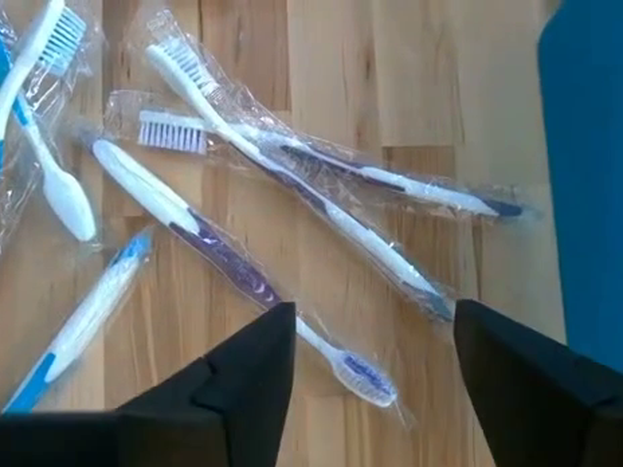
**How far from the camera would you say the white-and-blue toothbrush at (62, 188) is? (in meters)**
0.181 meters

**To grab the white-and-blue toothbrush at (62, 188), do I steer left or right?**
left

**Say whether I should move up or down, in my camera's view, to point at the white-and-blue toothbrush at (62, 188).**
up

